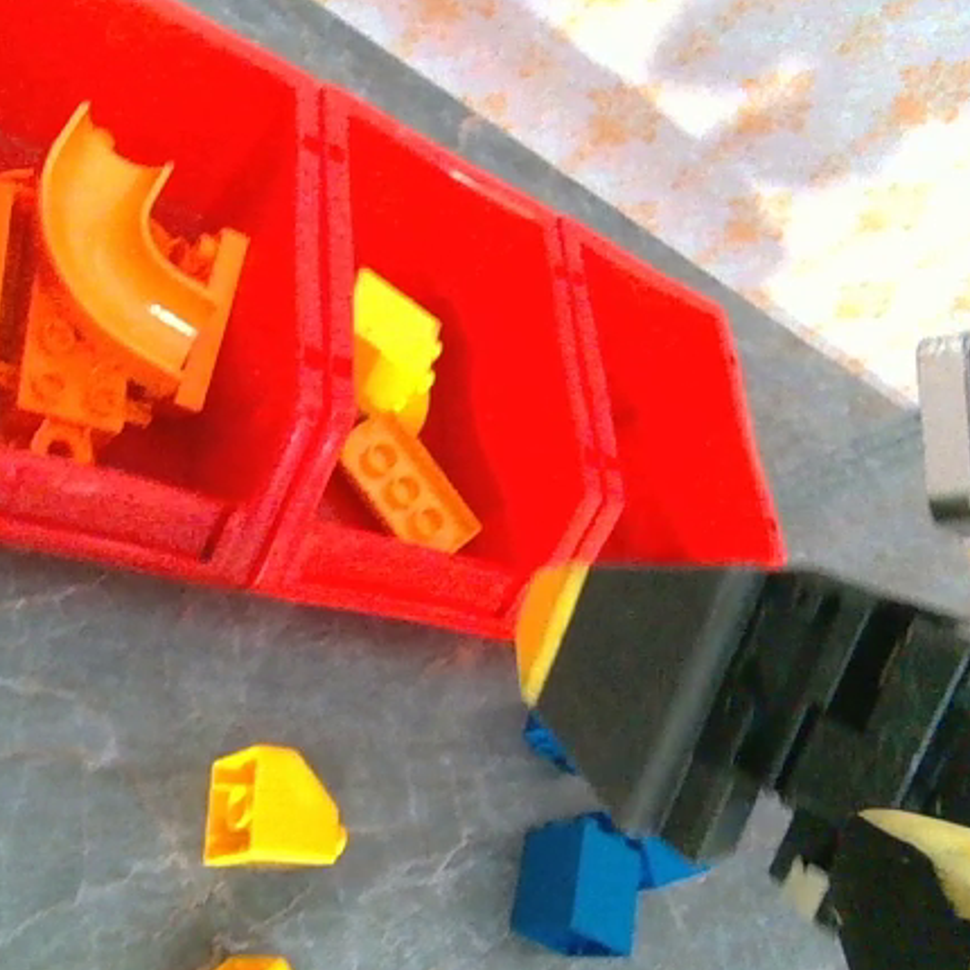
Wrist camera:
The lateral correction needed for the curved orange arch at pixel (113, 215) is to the left.
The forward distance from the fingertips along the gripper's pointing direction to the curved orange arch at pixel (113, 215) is 213 mm.
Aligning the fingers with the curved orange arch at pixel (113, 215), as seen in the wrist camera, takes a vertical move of 42 mm up.
